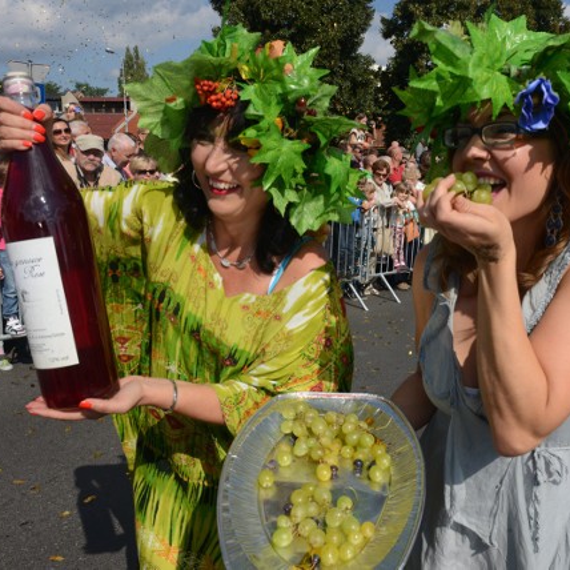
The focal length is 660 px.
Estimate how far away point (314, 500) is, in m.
1.425
